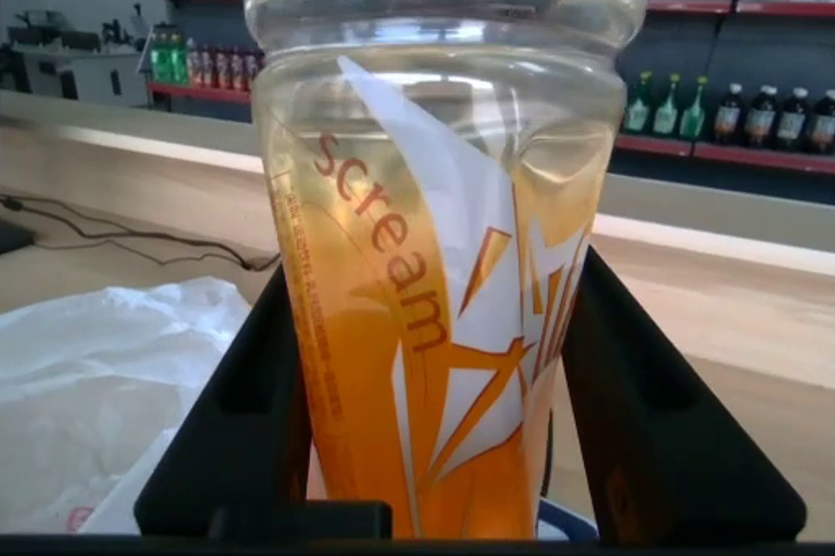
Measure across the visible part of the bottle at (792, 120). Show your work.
Physical size ≈ 18.1 cm
Endpoints: (786, 150), (800, 88)
Size in the image = sqrt((800 - 786)^2 + (150 - 88)^2) = 64 px
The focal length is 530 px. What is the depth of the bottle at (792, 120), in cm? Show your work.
Depth = focal length * physical size / size in the image = 530 * 18.1 / 64 = 149.9 cm
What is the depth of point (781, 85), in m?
1.592
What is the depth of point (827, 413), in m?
0.452
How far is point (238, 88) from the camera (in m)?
2.112
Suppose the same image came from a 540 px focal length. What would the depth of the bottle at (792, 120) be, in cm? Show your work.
Depth = focal length * physical size / size in the image = 540 * 18.1 / 64 = 152.7 cm
